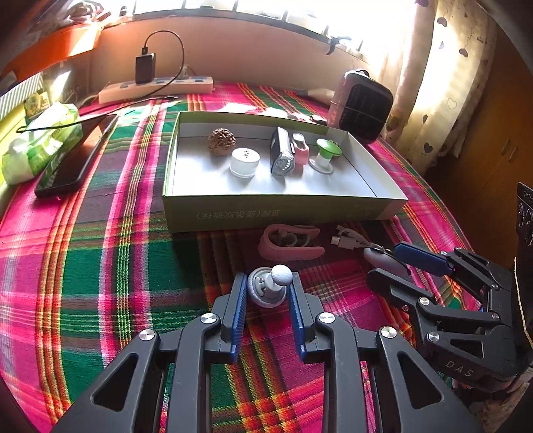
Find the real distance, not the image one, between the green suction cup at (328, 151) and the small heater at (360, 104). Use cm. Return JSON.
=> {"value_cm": 17.5}
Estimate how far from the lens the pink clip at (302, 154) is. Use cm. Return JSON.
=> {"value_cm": 22.1}
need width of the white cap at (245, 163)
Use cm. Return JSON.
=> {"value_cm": 2.7}
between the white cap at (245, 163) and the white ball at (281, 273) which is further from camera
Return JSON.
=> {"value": "white cap"}
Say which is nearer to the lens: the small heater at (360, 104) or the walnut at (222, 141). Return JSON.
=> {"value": "walnut"}
